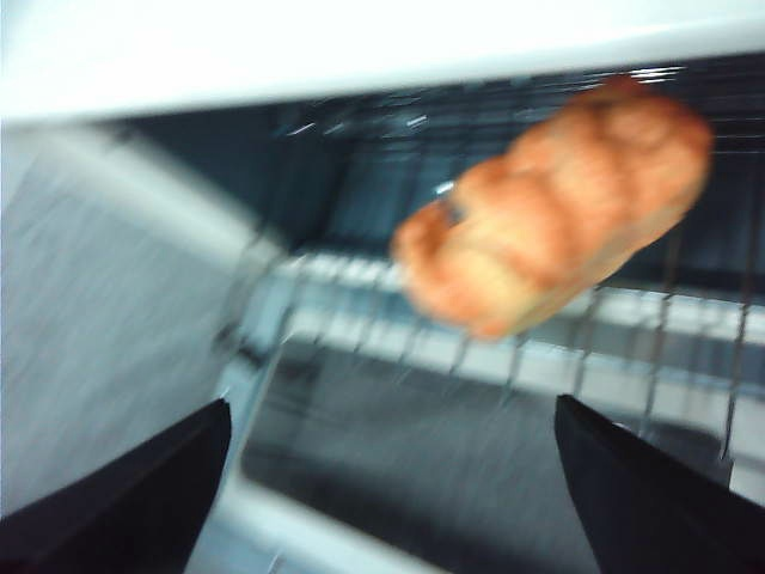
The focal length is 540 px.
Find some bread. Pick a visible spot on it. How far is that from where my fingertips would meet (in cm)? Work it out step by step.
Where the fingertips would meet: pixel (396, 414), depth ≈ 12.3 cm
Bread: pixel (562, 203), depth ≈ 16.5 cm
Ahead = object depth - fingertip depth = 16.5 - 12.3 = 4.2 cm
Right of the fingertips ≈ 5.1 cm
Down from the fingertips ≈ -5.5 cm
Straight-line distance = √(ahead² + right² + down²) = √(4.2² + 5.1² + (-5.5)²) = 8.6 cm
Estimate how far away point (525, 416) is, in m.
0.266
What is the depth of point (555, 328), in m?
0.273
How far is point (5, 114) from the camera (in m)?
0.191
